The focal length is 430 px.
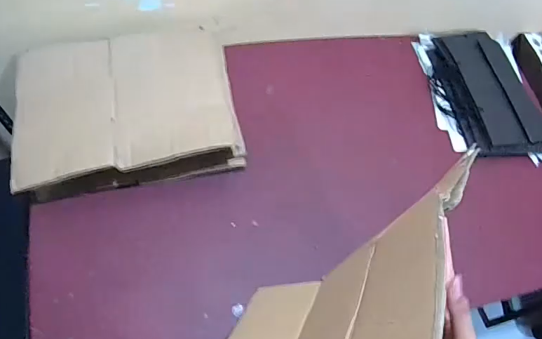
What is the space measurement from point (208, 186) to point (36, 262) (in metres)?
0.342

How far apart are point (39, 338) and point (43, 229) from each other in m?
0.203

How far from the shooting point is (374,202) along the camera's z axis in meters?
0.771

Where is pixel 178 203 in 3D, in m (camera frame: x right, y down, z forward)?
(-0.163, 0.059, 0.744)

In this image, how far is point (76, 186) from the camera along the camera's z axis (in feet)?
2.375

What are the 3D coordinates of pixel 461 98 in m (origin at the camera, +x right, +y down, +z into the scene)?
(0.428, -0.169, 0.889)

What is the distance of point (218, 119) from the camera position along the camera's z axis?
0.740 meters

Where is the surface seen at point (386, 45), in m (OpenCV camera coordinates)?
(0.279, -0.300, 0.977)

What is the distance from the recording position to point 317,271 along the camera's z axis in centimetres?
70.6

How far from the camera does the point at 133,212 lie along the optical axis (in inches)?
28.60

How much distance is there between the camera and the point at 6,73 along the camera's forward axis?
0.840 m

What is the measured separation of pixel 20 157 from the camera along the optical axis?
66.1cm

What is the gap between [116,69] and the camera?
2.533 feet

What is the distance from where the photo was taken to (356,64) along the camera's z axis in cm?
92.7
